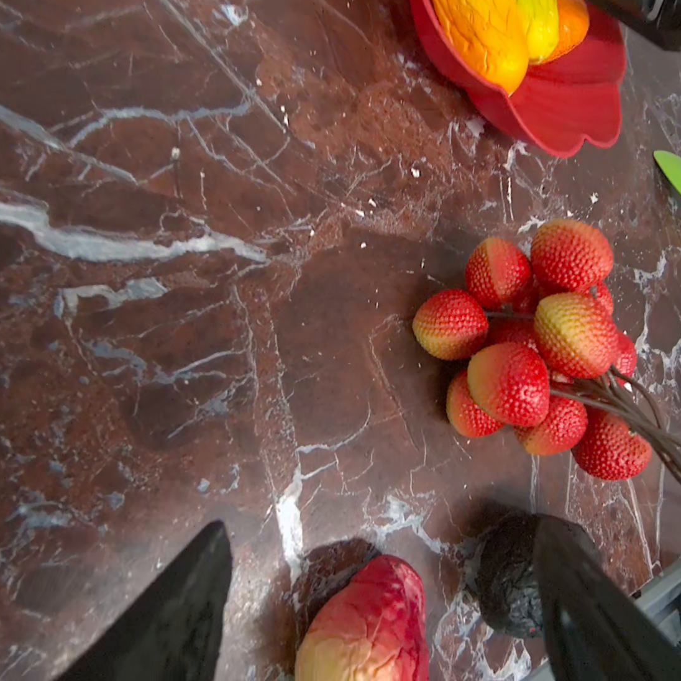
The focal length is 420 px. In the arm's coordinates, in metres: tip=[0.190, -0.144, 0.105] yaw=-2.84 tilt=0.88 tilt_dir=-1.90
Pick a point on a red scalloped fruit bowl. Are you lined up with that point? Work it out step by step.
Red scalloped fruit bowl: at (560, 112)
Going straight down, the gripper lands at: (235, 480)
Error right in the picture ≈ 0.239 m
Error up in the picture ≈ 0.243 m
Picture right, in the arm's axes = (cos(yaw), sin(yaw)) = (cos(-2.84), sin(-2.84)) = (-0.955, -0.297)
Picture up, in the arm's axes = (-sin(yaw), cos(yaw)) = (0.297, -0.955)
Move = error right · picture right + error up · picture up = 0.239 · (-0.955, -0.297) + 0.243 · (0.297, -0.955) = (-0.156, -0.303) m
Goal = tip + move = (0.190, -0.144) + (-0.156, -0.303) = (0.034, -0.447) m
Distance to move = √((-0.156)² + (-0.303)²) = 0.341 m
Lined up (within 0.02 m)? 0.341 ≥ 0.02, so no
